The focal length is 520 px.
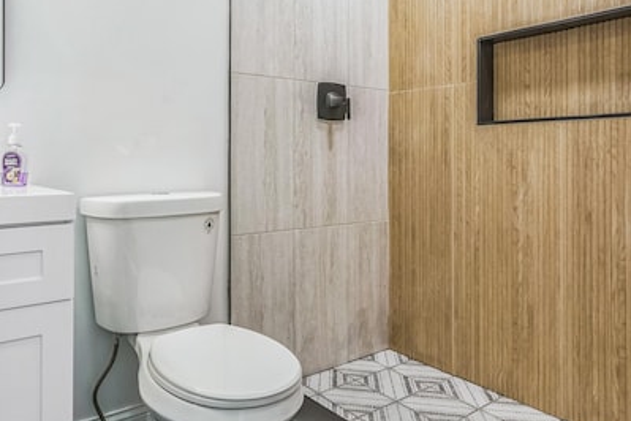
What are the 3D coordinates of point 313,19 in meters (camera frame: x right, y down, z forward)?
(-0.01, -0.78, 2.09)

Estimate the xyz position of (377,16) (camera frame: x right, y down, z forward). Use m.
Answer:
(0.27, -0.88, 2.34)

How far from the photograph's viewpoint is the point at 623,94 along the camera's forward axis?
180 cm

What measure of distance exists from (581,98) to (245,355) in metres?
1.43

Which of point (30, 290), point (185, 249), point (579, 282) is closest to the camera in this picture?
point (30, 290)

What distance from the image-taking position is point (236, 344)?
4.48ft

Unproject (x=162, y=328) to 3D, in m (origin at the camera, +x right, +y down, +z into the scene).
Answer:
(-0.46, 0.35, 1.52)

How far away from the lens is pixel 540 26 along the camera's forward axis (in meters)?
1.89

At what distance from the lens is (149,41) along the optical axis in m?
1.65

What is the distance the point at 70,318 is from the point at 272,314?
1.00 metres

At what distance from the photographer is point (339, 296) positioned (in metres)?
2.28

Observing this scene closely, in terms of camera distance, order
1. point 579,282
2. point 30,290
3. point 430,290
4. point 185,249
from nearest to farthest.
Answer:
point 30,290
point 185,249
point 579,282
point 430,290

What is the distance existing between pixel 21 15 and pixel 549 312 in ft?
6.56

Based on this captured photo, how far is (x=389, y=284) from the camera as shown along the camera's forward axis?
2499 millimetres

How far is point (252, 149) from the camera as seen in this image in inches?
76.7

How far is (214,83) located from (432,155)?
39.2 inches

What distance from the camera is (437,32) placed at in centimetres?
222

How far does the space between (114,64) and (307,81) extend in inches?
31.6

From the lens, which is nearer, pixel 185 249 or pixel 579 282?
pixel 185 249

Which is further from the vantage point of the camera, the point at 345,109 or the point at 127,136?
the point at 345,109

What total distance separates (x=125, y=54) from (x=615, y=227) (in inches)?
66.0

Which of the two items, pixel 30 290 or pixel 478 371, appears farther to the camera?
pixel 478 371

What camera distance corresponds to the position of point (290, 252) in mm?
2097
